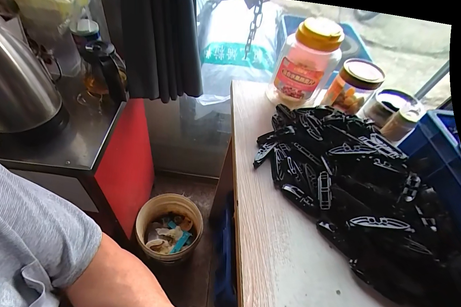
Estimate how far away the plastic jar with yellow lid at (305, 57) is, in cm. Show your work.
Edge pixels: (325, 18), (290, 108)
Real size ≈ 21.3 cm
Apparent size = √((325 - 290)² + (108 - 18)²) = 97 px
Focal length ≈ 230 px
Depth = focal length × real size / apparent size = 230 × 21.3 / 97 = 50.5 cm
